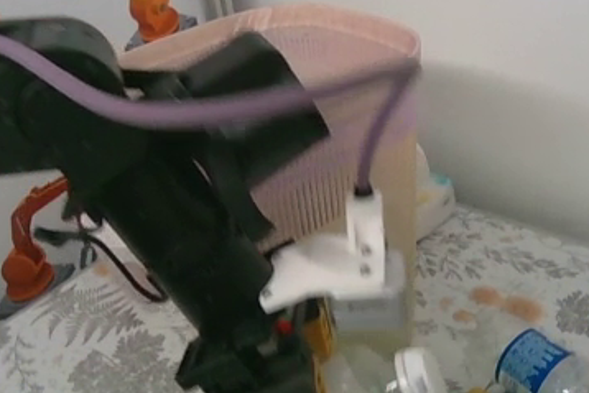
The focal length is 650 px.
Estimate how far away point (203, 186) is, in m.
0.332
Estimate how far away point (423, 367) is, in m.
0.377
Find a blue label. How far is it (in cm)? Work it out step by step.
Position in the image: (530, 357)
Endpoints: (506, 388), (547, 339)
Span in pixels = sqrt((547 - 506)**2 + (388 - 339)**2) = 64 px
Physical span ~ 5.4 cm
Distance from the camera = focal length * physical span / span in pixels = 650 * 5.4 / 64 = 54.8 cm
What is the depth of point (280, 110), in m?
0.321
